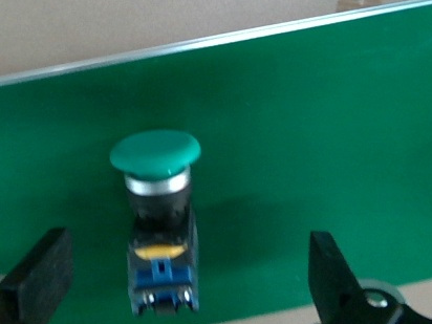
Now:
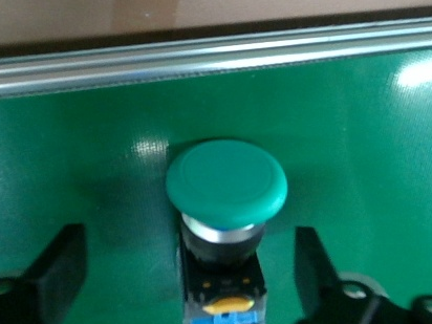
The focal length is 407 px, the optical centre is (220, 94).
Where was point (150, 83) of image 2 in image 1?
[422, 10]
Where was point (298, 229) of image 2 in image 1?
on the gripper
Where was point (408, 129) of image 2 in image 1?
out of view
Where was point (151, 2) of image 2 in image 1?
out of view
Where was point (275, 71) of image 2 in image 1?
out of view
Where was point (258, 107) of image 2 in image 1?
out of view
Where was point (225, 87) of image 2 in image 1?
out of view
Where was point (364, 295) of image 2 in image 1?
on the gripper
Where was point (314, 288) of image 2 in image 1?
on the gripper
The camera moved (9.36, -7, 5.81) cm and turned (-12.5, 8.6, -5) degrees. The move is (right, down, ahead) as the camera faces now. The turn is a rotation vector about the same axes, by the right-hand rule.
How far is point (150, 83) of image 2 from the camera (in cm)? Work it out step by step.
Match in image 1: (422, 10)
Lens distortion: small
With the camera's turn undone = (422, 10) rotated by (12.5, -8.6, 5) degrees = (371, -64)
Disparity in x = 371 - 150 = 221 px
Pixels from centre = 371 - 220 = 151 px
Depth = (focal length * move right - pixels from centre * move ahead) / disparity = (407 * 9.36 - 151 * 5.81) / 221 = (3809.52 - 877.31) / 221 = 2932.21 / 221 = 13.3 cm
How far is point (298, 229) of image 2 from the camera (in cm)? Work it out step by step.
Match in image 1: it moves with the camera, so can't triangulate
Depth ≈ 14.6 cm
